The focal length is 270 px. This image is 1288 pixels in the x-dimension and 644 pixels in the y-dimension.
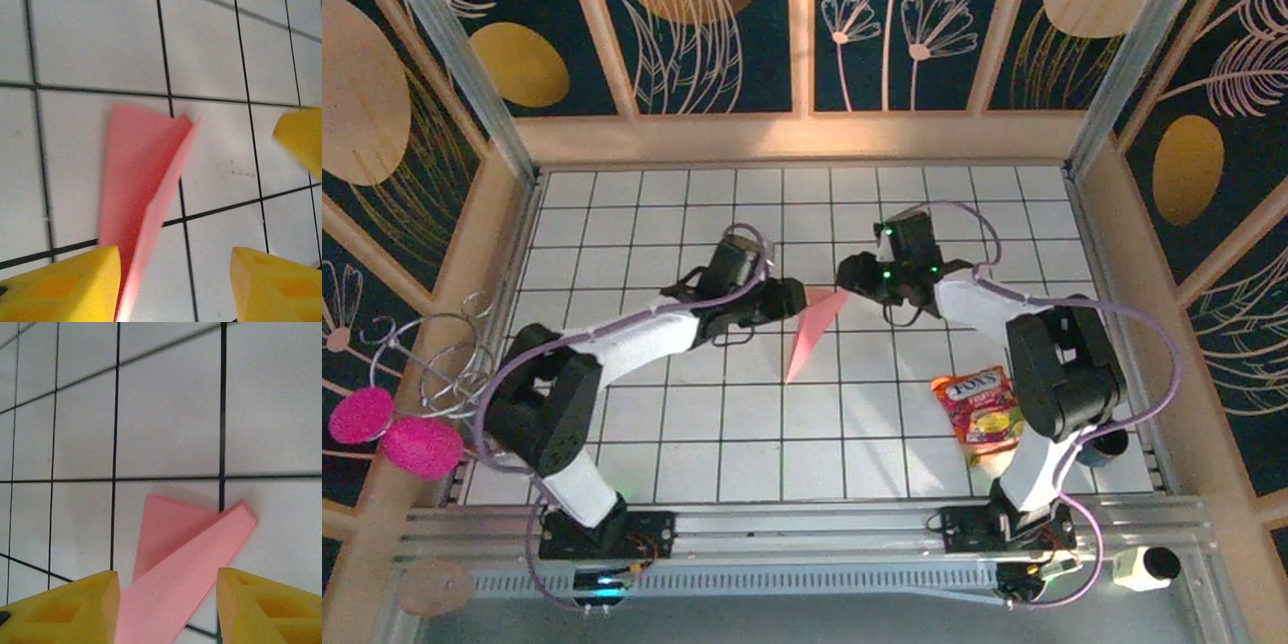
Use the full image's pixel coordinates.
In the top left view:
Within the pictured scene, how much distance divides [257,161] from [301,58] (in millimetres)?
171

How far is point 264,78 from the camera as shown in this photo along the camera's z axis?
0.949 ft

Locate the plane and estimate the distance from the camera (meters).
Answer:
[142, 194], 0.195 meters

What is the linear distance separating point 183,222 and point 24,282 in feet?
0.508

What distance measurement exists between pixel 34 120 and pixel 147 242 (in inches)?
4.38

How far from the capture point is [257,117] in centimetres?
27.6

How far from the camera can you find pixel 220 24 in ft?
0.849

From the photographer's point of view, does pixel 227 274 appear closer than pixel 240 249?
No

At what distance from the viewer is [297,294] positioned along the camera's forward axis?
68 mm

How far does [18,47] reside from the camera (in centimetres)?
16.0

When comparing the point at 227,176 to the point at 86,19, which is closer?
the point at 86,19

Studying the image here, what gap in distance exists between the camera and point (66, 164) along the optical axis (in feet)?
0.553

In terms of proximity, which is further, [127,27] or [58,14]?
[127,27]

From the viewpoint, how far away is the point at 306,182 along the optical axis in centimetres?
31.6

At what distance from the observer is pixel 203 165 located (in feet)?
0.752

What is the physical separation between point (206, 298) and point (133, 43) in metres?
0.212

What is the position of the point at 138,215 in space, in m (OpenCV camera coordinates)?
(-0.016, 0.039, 0.191)

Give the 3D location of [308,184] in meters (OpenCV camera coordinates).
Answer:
(0.182, 0.029, 0.319)
